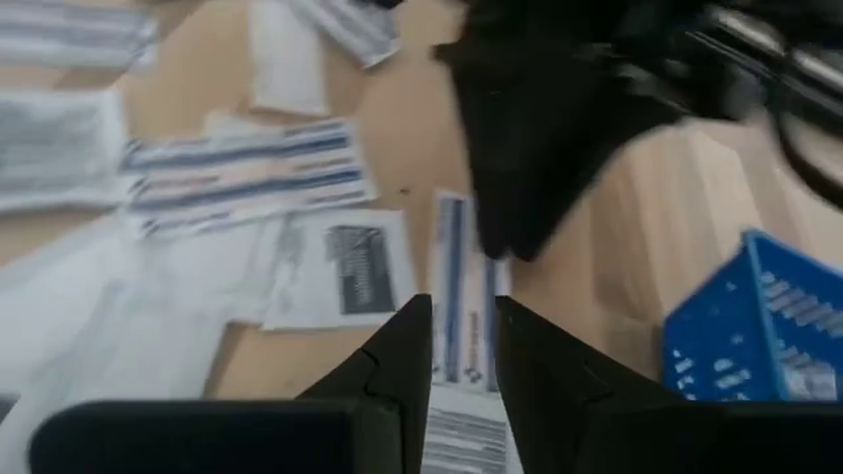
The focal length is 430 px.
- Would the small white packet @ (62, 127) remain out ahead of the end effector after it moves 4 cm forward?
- Yep.
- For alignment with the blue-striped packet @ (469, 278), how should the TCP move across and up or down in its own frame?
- 1.0 cm to the right and 2.3 cm down.
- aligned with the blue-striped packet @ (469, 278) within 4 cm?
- Yep.
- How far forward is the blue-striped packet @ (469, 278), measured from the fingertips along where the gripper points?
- 6.5 cm.
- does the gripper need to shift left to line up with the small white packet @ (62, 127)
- Yep.
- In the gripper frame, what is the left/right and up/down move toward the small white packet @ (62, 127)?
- 14.0 cm to the left and 4.0 cm up.
